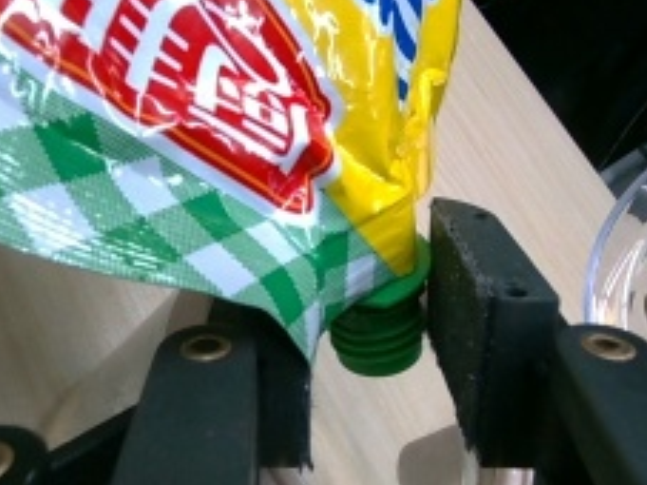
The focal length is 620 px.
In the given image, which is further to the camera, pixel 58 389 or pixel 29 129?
pixel 58 389

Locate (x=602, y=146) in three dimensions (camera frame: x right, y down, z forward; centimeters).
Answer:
(84.6, -29.1, 186.9)

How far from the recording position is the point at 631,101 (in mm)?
1802

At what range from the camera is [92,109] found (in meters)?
0.063

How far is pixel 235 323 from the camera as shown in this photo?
0.253 ft

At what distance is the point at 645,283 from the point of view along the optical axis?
5.75 inches

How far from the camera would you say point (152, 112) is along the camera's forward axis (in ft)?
0.222

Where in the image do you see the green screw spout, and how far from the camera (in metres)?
(377, 329), 0.095 metres

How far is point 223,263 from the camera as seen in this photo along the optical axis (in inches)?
2.48

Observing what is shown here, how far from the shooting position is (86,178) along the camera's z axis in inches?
2.51

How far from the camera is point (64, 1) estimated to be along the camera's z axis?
0.195ft

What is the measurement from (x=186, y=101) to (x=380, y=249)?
3.2 cm

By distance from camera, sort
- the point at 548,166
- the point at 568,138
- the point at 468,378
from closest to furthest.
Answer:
the point at 468,378, the point at 548,166, the point at 568,138

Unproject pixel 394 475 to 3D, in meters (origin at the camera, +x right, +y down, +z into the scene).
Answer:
(0.026, 0.084, 0.229)

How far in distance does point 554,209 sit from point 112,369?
34.9 centimetres

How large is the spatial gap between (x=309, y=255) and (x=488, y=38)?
531 mm

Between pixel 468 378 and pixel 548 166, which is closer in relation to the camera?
pixel 468 378

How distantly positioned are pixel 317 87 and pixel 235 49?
0.015m
